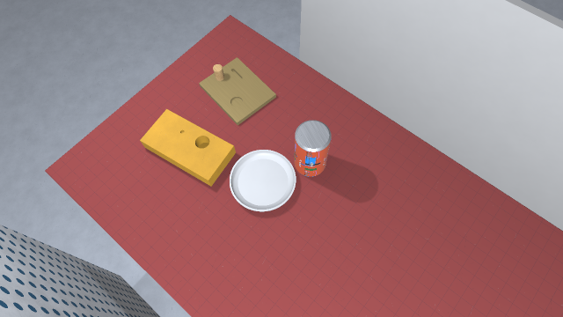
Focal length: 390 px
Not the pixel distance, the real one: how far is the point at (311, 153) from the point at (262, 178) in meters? about 0.14 m
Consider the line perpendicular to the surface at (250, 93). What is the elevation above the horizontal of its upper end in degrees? about 90°
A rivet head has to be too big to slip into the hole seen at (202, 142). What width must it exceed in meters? about 0.03 m
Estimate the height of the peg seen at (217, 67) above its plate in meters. about 0.03 m
